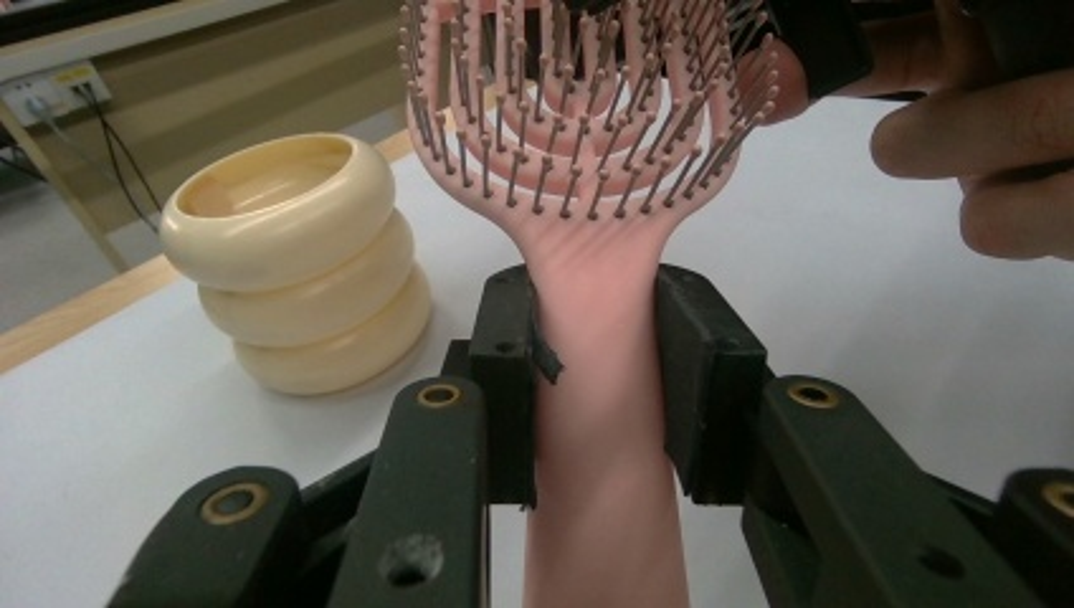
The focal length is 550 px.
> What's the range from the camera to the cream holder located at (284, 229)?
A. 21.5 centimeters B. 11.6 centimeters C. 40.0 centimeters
A
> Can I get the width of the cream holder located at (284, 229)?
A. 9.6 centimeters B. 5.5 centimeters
A
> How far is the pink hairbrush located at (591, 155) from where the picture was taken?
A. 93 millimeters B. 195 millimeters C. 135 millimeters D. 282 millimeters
A
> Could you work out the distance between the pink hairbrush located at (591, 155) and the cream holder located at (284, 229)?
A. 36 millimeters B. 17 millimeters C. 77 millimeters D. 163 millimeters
D
